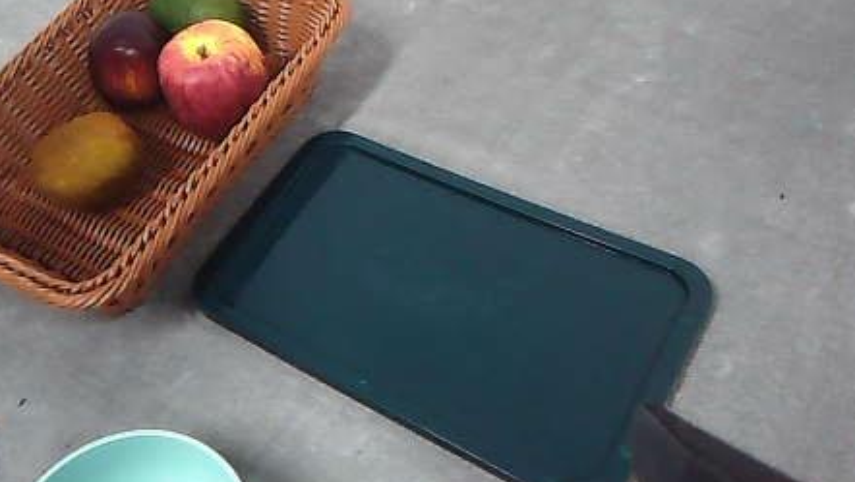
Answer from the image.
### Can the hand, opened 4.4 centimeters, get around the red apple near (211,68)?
No.

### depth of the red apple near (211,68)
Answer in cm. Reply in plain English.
Maybe 54.8 centimeters.

